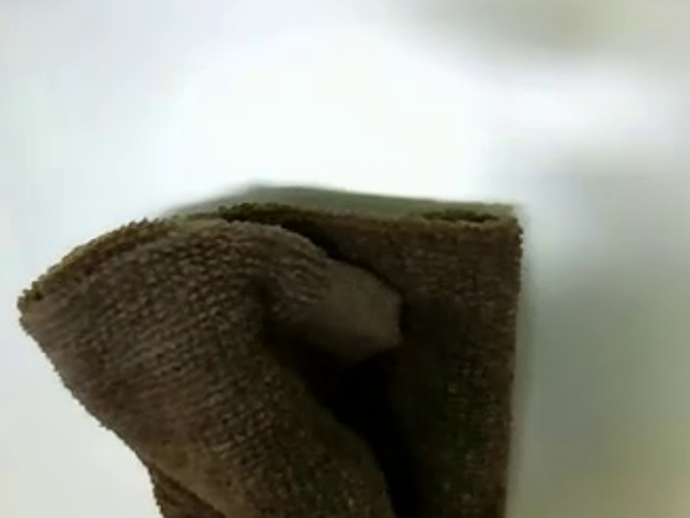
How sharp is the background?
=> The background is very blurry, with bright, washed-out areas.
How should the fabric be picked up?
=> Gently pinch a raised fold.
How much distance separates the camera from the surface at <373, 457> in cm? Round it. Leave out the unit.
=> 12
Range to the cloth near <271, 398> in cm? Round it. Leave out the unit.
=> 12
Is the surface at <265, 430> less than 20 centimeters out from the lens?
=> Yes
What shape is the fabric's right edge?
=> It is a mostly straight, near-vertical edge.
Relative to the camera, is the surface at <303, 278> farther off than the surface at <187, 113>?
=> No
